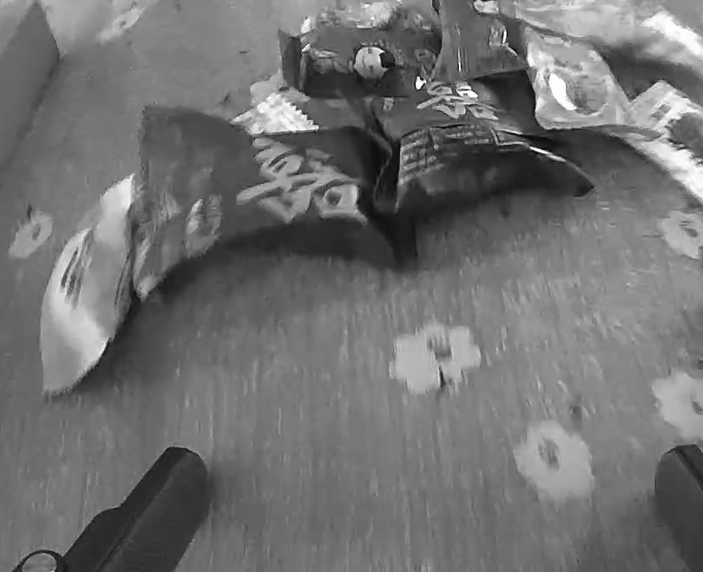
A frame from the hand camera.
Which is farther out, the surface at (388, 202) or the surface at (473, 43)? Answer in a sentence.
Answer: Measured from the camera, the farther of the surface at (388, 202) and the surface at (473, 43) is the surface at (473, 43).
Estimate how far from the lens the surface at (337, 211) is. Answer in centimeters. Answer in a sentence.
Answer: By my estimate, the surface at (337, 211) is 13.2 cm from the camera.
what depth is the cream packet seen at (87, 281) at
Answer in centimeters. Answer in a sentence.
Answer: By my estimate, the cream packet seen at (87, 281) is 13.9 cm from the camera.
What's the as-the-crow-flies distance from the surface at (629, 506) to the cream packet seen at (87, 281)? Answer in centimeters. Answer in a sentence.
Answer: The surface at (629, 506) and the cream packet seen at (87, 281) are 15.4 cm apart.
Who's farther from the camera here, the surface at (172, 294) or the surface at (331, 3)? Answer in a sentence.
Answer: Of the surface at (172, 294) and the surface at (331, 3), the one farther from the camera is the surface at (331, 3).
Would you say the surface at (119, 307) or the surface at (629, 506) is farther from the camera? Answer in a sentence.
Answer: Comparing the surface at (119, 307) with the surface at (629, 506), the object at greater depth is the surface at (119, 307).
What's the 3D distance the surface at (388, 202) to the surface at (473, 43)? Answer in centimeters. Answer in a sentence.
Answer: Between the surface at (388, 202) and the surface at (473, 43), the distance is 7.6 cm.
